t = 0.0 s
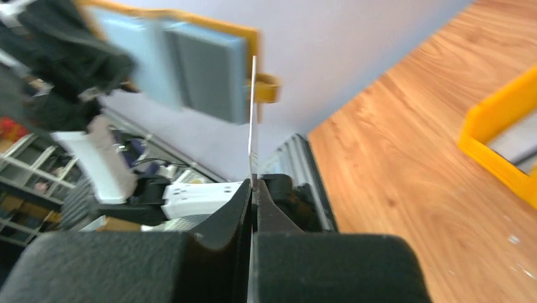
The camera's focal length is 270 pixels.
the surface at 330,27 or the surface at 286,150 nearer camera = surface at 330,27
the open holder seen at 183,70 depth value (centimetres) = 22
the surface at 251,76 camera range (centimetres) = 20
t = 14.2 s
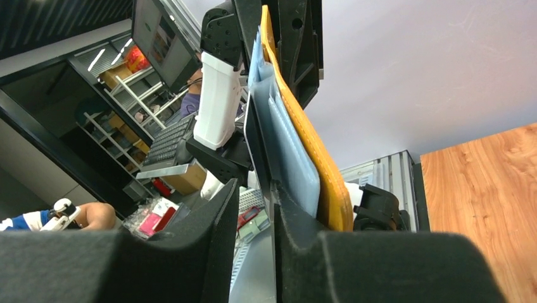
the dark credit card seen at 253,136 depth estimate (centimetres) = 14
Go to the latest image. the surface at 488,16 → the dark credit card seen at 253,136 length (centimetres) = 60
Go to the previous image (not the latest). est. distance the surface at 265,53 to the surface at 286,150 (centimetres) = 30
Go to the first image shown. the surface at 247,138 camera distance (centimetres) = 84
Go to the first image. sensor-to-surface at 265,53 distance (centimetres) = 69
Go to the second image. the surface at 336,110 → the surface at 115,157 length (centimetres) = 444
